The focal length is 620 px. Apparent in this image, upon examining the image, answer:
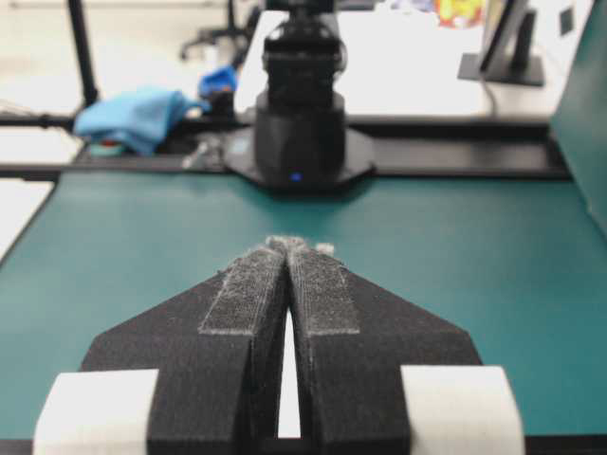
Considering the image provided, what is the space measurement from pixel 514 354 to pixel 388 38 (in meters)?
0.89

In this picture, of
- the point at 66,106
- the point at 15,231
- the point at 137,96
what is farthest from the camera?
the point at 66,106

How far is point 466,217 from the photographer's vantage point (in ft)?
2.38

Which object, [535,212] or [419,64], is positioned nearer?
[535,212]

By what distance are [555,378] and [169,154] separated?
553 millimetres

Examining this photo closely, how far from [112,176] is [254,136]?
193 mm

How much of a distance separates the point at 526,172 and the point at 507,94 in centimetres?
25.9

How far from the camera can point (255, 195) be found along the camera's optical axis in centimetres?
75.7

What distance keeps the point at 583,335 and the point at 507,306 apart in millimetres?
70

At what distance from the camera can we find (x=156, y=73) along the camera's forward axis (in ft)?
10.06

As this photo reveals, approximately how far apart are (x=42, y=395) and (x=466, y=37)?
111.4 cm

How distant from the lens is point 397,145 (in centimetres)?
87.0

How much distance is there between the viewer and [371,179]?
2.621ft

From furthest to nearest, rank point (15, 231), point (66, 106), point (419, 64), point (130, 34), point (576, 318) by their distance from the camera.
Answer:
point (130, 34), point (66, 106), point (419, 64), point (15, 231), point (576, 318)

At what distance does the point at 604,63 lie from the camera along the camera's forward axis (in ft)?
2.18

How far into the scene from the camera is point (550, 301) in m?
0.60

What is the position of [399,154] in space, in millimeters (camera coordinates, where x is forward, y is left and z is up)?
(849, -138, 113)

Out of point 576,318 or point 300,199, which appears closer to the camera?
point 576,318

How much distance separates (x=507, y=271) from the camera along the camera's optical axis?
636 millimetres

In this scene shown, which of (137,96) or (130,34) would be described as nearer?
(137,96)

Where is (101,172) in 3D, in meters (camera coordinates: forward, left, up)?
(0.807, 0.259, 0.084)

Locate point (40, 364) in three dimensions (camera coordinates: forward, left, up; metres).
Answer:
(0.522, 0.220, -0.109)

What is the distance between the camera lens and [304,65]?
26.64 inches
